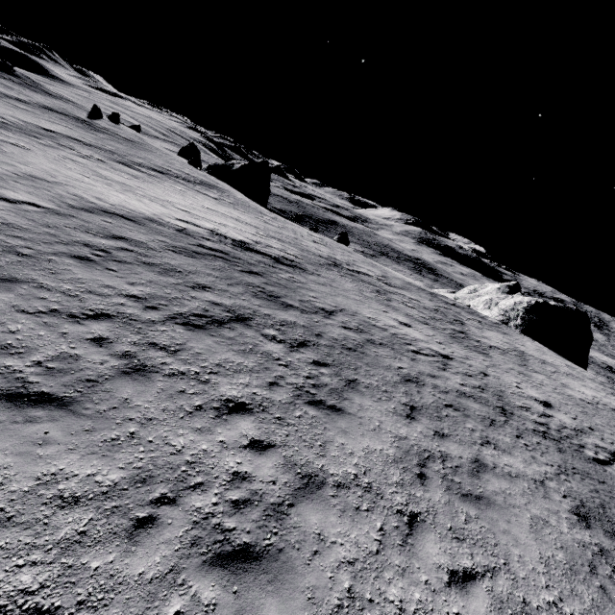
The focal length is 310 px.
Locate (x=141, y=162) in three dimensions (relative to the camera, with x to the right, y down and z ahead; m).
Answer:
(-15.88, -13.85, 29.45)

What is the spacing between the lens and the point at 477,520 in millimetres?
6684

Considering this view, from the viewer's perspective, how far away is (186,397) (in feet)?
20.8

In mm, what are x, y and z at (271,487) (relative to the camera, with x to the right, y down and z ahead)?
(-626, 3131, 5344)

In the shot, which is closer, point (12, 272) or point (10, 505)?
point (10, 505)

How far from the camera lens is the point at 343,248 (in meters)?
34.0

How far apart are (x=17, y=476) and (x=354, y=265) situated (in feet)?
84.0

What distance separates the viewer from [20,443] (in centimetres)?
434

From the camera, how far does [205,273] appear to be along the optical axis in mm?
12422

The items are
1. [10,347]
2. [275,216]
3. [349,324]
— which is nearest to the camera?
[10,347]

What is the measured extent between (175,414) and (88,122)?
152 feet

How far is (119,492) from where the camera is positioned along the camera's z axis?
4.32 meters

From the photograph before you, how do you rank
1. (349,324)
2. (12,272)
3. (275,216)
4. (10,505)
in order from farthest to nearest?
1. (275,216)
2. (349,324)
3. (12,272)
4. (10,505)

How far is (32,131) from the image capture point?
22.1 meters

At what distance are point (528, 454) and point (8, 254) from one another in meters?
16.7

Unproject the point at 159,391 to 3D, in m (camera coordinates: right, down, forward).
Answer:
(-2.97, 1.69, 6.18)

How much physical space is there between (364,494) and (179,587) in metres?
3.57

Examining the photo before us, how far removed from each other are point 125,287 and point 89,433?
525 cm

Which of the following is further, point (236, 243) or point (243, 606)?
point (236, 243)

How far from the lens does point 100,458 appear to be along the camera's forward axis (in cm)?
460

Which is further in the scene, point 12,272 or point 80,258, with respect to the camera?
point 80,258

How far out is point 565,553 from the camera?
692 centimetres

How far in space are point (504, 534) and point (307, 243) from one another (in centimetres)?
2422
